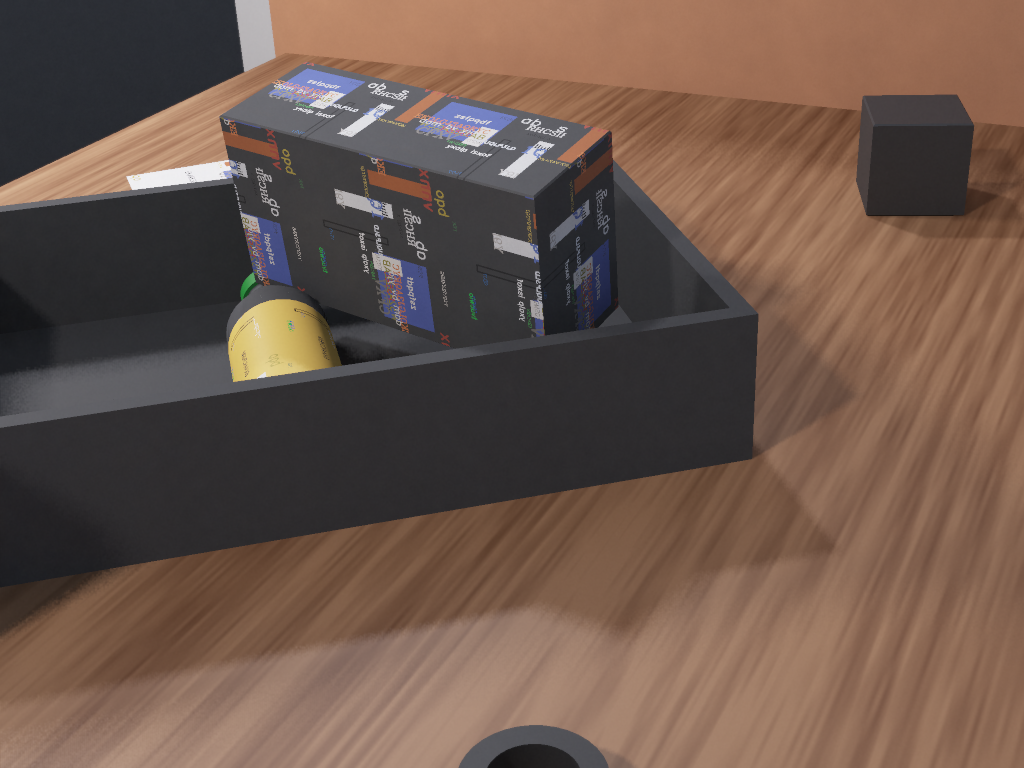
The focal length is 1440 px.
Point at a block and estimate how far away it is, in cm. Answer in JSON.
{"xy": [914, 155], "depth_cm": 90.1}
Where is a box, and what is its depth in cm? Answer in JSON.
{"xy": [425, 207], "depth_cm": 65.9}
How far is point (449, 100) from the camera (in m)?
0.697
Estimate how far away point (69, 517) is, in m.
0.598
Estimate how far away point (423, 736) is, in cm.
51.5
